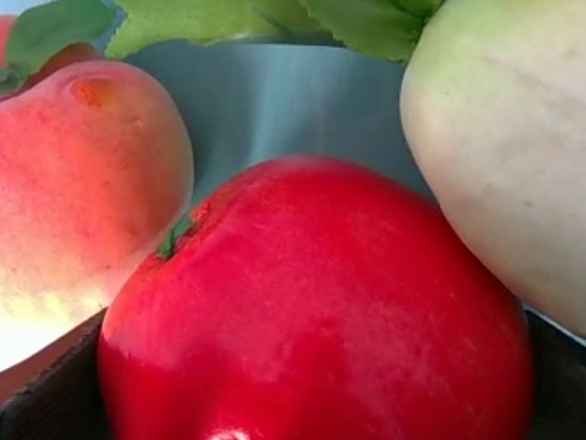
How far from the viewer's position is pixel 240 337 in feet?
0.323

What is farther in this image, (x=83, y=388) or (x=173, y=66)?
(x=173, y=66)

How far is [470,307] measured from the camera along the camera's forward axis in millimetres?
103

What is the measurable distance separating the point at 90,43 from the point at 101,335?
8.4cm

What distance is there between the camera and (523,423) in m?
0.111

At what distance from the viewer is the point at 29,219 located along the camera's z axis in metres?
0.149

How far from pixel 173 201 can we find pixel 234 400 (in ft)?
0.254

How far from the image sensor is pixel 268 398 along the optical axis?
0.314 feet

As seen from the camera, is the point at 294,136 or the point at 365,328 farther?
the point at 294,136

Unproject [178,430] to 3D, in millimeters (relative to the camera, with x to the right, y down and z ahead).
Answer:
(-17, 32, 100)

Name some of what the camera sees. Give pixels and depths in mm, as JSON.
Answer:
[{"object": "glossy red fruit", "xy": [314, 395], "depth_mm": 95}]

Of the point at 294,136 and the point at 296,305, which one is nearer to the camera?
the point at 296,305

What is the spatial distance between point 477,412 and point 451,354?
0.034ft

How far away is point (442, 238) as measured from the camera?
4.22 inches

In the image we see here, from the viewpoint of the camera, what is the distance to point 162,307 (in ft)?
0.347

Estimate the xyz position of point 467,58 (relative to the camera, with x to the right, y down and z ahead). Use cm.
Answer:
(2.5, -2.3, 9.7)

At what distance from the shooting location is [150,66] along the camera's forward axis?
18.2cm

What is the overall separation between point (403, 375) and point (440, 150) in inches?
1.34
